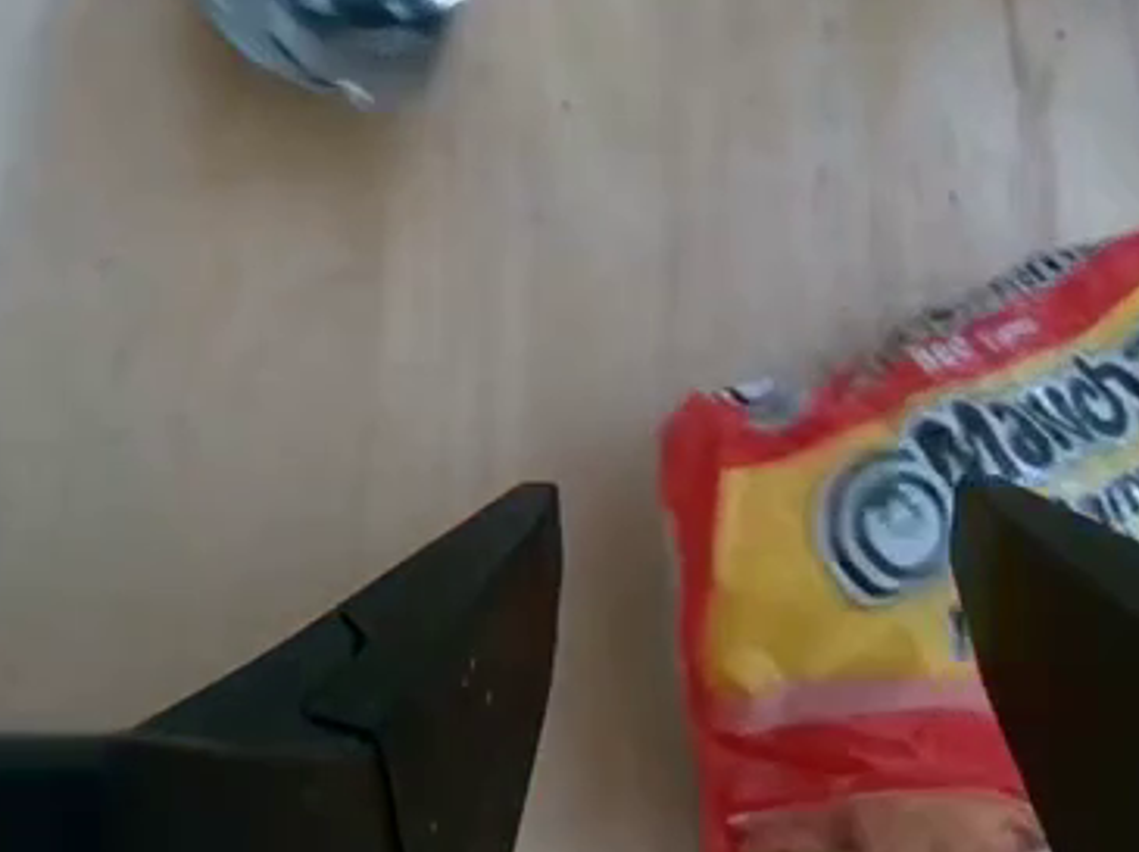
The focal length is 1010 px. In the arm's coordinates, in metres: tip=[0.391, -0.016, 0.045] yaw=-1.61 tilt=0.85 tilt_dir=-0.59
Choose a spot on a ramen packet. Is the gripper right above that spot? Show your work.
Ramen packet: pixel (1062, 388)
Where the gripper would land: (680, 528)
Error right in the picture ≈ 0.064 m
Error up in the picture ≈ 0.026 m
Picture right, in the arm's axes = (cos(yaw), sin(yaw)) = (cos(-1.61), sin(-1.61)) = (-0.039, -0.999)
Picture up, in the arm's axes = (-sin(yaw), cos(yaw)) = (0.999, -0.039)
Move = error right · picture right + error up · picture up = 0.064 · (-0.039, -0.999) + 0.026 · (0.999, -0.039) = (0.023, -0.065) m
New position = tip + move = (0.391, -0.016) + (0.023, -0.065) = (0.414, -0.081) m
Length of the move = √(0.023² + (-0.065)²) = 0.069 m
Lined up (within 0.02 m)? 0.069 ≥ 0.02, so no
